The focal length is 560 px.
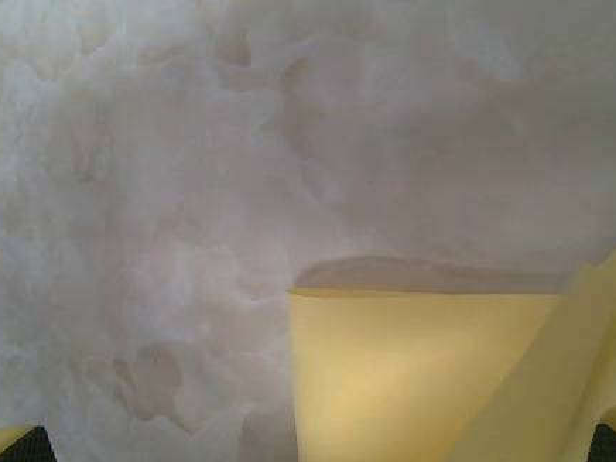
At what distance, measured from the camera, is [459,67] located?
0.106 metres

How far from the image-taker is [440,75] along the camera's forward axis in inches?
4.28

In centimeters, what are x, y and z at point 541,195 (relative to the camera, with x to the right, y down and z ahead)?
(4.1, -0.6, 9.7)

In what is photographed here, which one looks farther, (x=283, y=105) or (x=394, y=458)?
(x=283, y=105)

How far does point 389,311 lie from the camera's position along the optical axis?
0.379 ft

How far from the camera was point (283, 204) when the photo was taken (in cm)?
13.9

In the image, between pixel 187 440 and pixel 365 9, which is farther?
pixel 187 440

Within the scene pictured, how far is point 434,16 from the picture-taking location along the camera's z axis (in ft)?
0.357

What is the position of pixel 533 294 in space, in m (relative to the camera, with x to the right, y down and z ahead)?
(0.041, 0.012, 0.099)

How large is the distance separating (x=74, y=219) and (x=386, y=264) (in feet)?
0.451

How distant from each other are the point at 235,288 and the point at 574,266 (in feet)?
0.289

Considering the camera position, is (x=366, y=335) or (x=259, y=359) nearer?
(x=366, y=335)

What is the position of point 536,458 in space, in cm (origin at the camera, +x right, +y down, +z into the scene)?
(3.9, 3.9, 9.4)

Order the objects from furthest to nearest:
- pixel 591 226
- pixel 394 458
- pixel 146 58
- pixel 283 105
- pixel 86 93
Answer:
pixel 86 93 > pixel 146 58 > pixel 283 105 > pixel 394 458 > pixel 591 226

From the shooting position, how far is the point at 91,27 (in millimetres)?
192

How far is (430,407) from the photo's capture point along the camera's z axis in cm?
11.0

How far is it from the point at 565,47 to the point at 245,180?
83 millimetres

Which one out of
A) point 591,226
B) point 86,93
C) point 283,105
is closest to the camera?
point 591,226

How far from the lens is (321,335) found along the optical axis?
127mm

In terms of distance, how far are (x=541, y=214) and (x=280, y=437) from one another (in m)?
0.089

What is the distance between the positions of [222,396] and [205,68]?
0.092 metres

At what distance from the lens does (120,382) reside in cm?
19.6

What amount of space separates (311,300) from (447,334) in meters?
0.035
